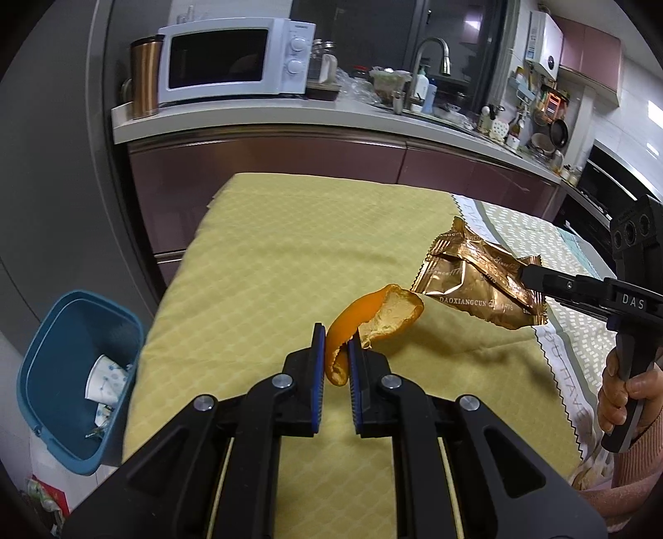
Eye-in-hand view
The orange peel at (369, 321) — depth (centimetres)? About 13.1 cm.
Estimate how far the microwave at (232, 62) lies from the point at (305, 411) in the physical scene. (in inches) That's roughly 30.5 in.
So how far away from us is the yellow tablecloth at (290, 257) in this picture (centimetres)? Approximately 23.3 cm.
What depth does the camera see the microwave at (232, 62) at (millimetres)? Around 482 mm.
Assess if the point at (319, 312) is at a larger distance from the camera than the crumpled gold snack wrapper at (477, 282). Yes.
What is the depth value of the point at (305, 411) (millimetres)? About 68 mm from the camera.
